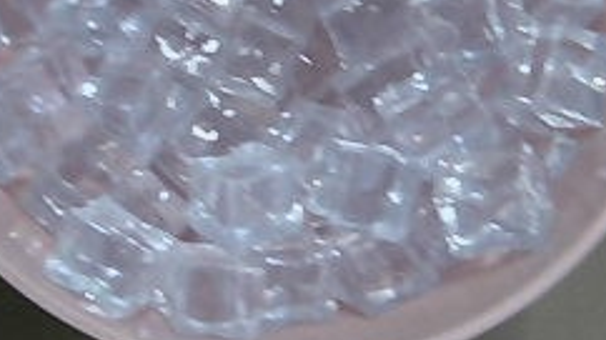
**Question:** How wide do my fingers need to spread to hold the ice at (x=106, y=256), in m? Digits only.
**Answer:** 0.028

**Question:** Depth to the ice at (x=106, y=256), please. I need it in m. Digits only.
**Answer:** 0.289

